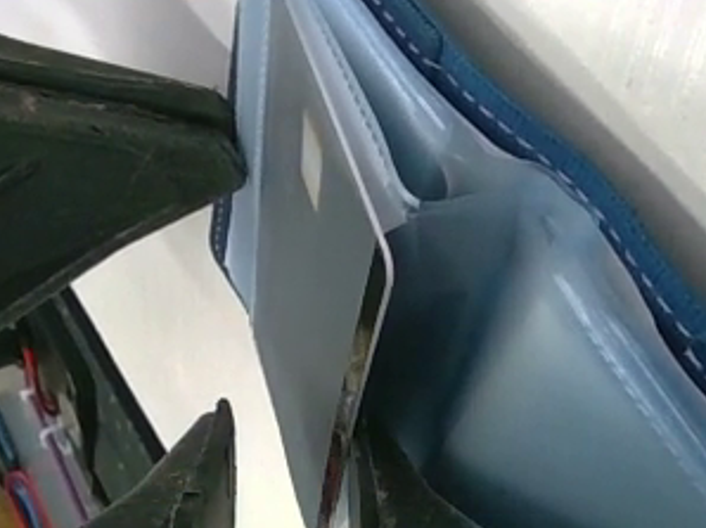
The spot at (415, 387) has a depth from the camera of 0.121 metres.
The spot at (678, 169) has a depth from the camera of 0.096 metres.
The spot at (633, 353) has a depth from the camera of 0.088 metres.
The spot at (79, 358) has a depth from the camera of 0.415 metres.
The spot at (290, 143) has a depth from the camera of 0.138 metres.
